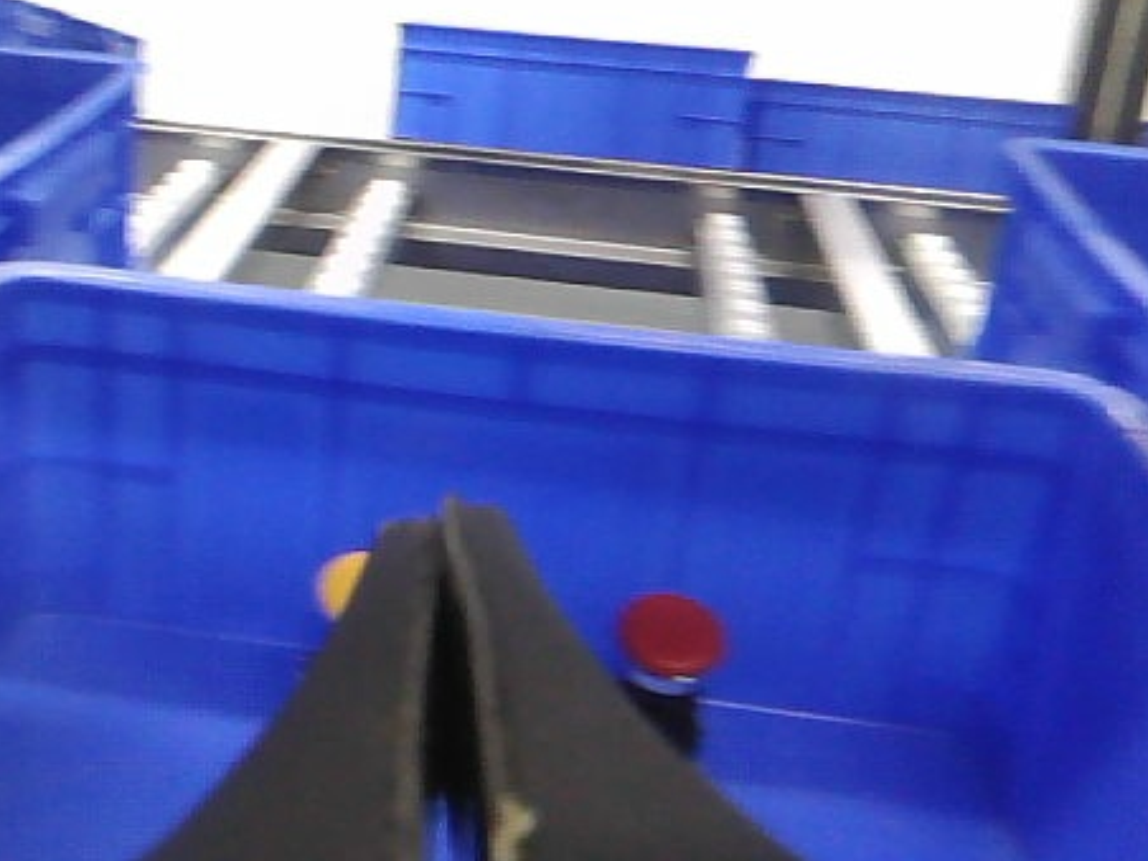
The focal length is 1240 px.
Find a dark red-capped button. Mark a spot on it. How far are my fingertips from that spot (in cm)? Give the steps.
Where the fingertips would meet: pixel (444, 606), depth: about 11.7 cm
Dark red-capped button: pixel (671, 636), depth: about 41.0 cm
Forward = object depth - fingertip depth = 41.0 - 11.7 = 29.3 cm
Right of the fingertips: about 7.6 cm
Down from the fingertips: about 8.9 cm
Total distance = sqrt(forward^2 + right^2 + down^2) = sqrt(29.3^2 + 7.6^2 + 8.9^2) = 31.6 cm
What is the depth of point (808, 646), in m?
0.465
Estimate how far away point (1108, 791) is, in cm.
37.9
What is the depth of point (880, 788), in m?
0.446
